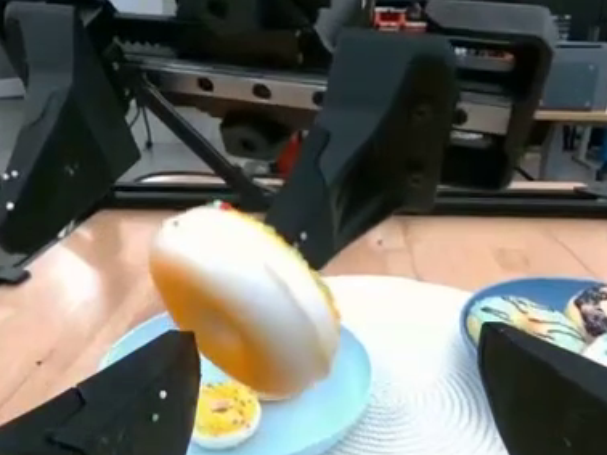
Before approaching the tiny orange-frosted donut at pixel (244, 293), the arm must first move 0.020 metres left and 0.011 metres up.
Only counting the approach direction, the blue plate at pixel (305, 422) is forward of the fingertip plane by 0.168 metres.
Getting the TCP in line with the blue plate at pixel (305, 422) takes 0.001 metres left and 0.154 metres down.
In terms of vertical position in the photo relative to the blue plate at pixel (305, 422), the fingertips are further up.
